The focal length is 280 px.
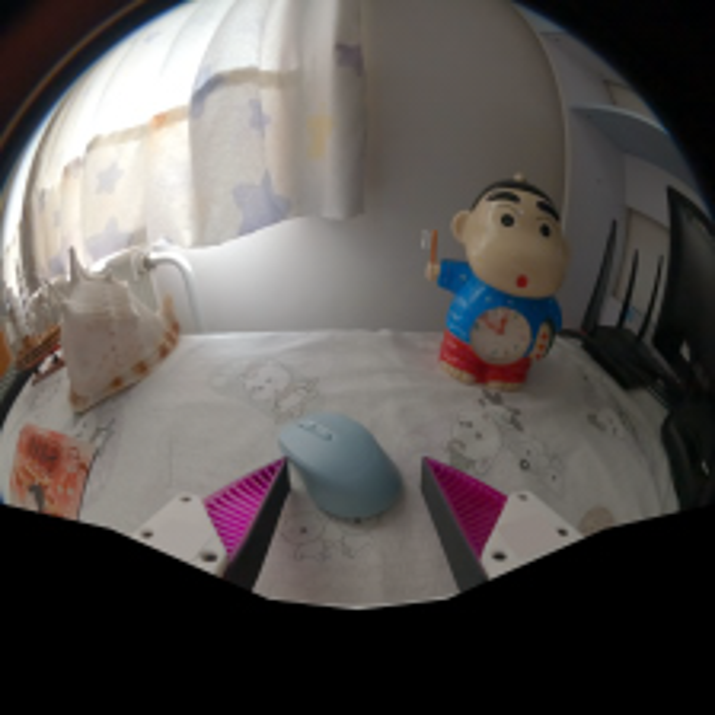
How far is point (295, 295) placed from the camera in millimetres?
595

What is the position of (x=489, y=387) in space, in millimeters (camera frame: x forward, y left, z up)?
(280, -144, -34)

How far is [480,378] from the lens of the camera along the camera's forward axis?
28.4 centimetres

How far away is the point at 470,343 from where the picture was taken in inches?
10.42

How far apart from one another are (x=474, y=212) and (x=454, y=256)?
1.107ft

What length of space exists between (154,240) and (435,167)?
1.901 ft

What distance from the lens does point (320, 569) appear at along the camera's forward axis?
0.443 ft

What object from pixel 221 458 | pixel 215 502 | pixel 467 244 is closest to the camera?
pixel 215 502

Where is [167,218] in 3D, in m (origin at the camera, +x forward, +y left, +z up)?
(0.378, 0.354, 0.256)

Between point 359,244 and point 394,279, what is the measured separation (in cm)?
10.5

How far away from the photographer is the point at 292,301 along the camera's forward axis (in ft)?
1.983

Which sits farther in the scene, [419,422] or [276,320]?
[276,320]

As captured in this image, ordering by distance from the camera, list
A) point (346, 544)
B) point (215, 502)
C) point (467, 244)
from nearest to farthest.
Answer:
point (215, 502)
point (346, 544)
point (467, 244)

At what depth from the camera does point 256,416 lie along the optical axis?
0.241 m

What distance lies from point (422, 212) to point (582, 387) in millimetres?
423

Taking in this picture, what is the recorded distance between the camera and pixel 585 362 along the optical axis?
33.0 centimetres

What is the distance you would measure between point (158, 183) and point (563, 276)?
61.4cm

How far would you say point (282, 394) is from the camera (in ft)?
0.876

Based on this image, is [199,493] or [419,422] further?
[419,422]

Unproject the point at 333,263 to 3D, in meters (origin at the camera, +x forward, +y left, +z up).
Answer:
(0.555, 0.050, 0.192)

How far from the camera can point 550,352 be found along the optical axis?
34.4cm

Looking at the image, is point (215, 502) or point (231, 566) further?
point (215, 502)

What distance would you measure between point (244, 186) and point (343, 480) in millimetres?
422
